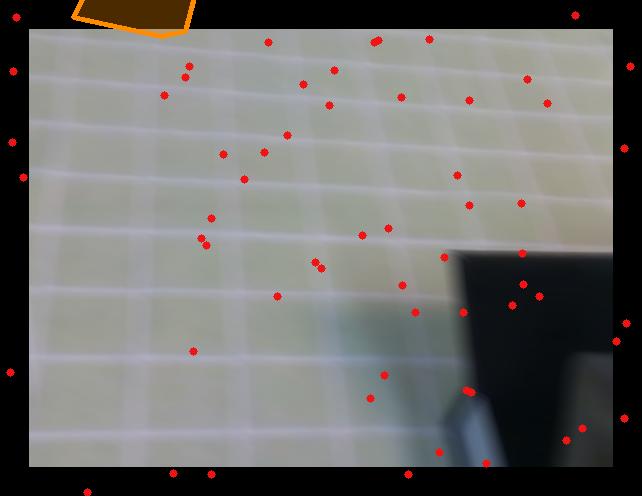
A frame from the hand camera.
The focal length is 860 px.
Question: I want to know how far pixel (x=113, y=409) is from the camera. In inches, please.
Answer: The camera sees pixel (x=113, y=409) at a depth of 15.6 in.

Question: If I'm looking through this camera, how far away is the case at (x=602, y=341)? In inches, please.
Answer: The z-distance from the camera to the case at (x=602, y=341) is 15.6 in.

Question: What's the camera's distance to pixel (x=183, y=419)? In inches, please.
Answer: In this image, the depth of pixel (x=183, y=419) is roughly 15.7 in.

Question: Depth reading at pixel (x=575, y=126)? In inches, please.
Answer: Looking through the camera, pixel (x=575, y=126) is about 23.1 in away.

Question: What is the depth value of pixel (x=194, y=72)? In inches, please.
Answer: Pixel (x=194, y=72) sits 21.9 in from the camera.

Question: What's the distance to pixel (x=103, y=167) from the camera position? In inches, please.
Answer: The camera depth at pixel (x=103, y=167) is 19.3 in.

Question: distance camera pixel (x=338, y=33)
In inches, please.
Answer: The image puts pixel (x=338, y=33) at a depth of 24.0 in.

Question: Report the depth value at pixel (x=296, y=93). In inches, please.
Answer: The distance from the camera to pixel (x=296, y=93) comes out to 22.1 in.

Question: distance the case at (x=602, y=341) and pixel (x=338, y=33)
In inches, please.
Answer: Going straight from the case at (x=602, y=341) to pixel (x=338, y=33) covers 12.3 in.

